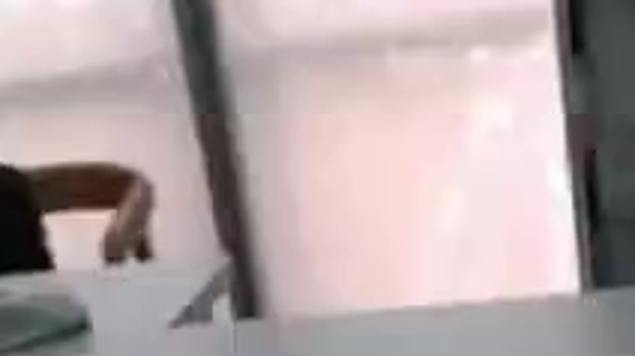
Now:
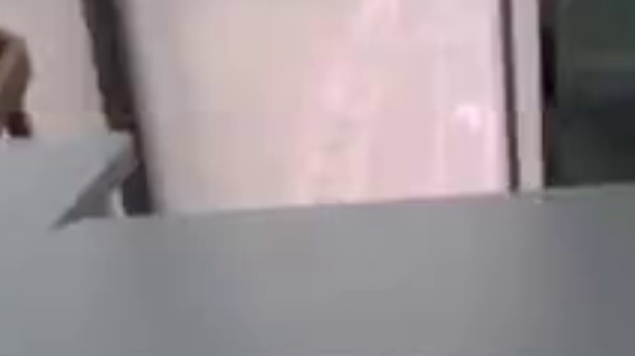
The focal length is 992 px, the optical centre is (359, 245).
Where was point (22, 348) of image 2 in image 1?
out of view
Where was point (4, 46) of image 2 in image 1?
[131, 182]
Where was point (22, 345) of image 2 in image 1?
out of view
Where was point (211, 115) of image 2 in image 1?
[310, 234]
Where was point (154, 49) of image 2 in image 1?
[259, 177]
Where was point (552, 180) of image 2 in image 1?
[599, 288]
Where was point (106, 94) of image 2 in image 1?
[217, 217]
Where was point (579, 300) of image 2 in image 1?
out of view
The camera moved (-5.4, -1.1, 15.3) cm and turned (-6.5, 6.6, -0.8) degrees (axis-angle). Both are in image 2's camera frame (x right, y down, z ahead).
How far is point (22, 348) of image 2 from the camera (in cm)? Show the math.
In image 1: out of view, so can't triangulate
Depth ~ 48.9 cm
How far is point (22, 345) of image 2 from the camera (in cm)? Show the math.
In image 1: out of view, so can't triangulate
Depth ~ 48.8 cm
